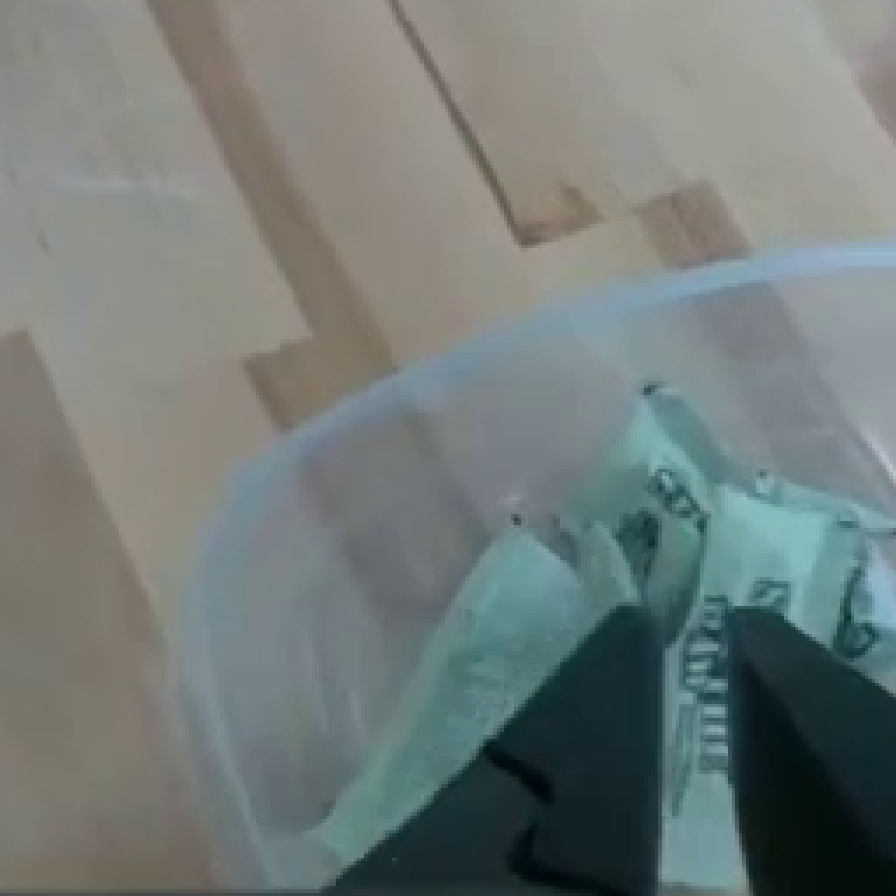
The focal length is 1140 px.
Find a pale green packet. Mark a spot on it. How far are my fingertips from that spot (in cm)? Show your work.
Where the fingertips would meet: pixel (719, 668), depth ~ 10.9 cm
Pale green packet: pixel (512, 631), depth ~ 18.7 cm
Ahead = object depth - fingertip depth = 18.7 - 10.9 = 7.8 cm
Right of the fingertips ~ -2.6 cm
Down from the fingertips ~ 0.7 cm
Total distance = sqrt(ahead**2 + right**2 + down**2) = sqrt(7.8**2 + (-2.6)**2 + 0.7**2) = 8.3 cm
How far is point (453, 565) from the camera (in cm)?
19.8
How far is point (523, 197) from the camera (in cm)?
22.3
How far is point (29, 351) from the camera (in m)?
0.194
